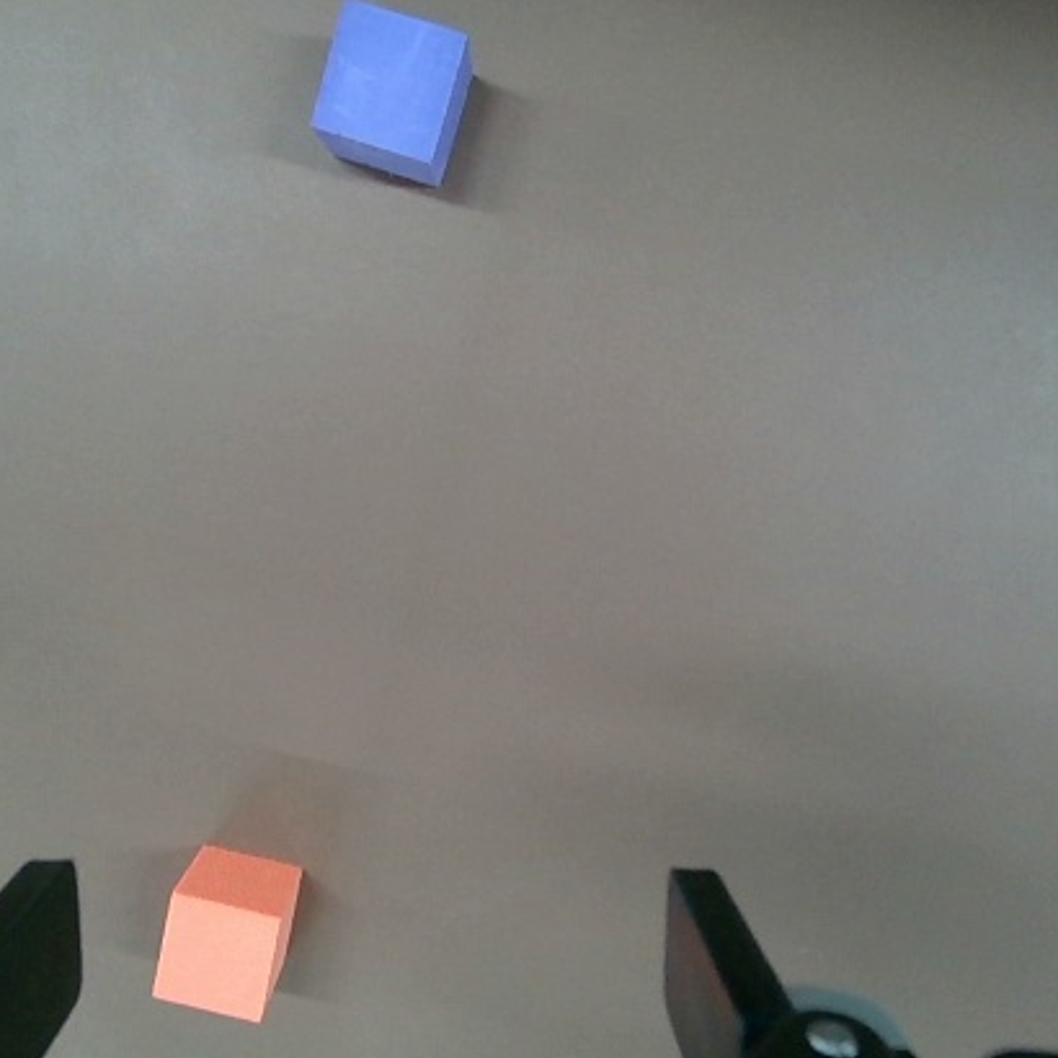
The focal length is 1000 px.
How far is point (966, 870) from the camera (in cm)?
56.1
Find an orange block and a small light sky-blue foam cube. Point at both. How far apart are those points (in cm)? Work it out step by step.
Orange block: pixel (230, 907), depth ≈ 53.0 cm
Small light sky-blue foam cube: pixel (398, 68), depth ≈ 45.8 cm
Gap in the image plane ≈ 42.4 cm
Depth gap = 53.0 − 45.8 = 7.2 cm
Distance = √(gap in the image plane² + depth gap²) = √(42.4² + 7.2²) = 43.0 cm
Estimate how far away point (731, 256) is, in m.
0.520
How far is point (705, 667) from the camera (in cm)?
55.2
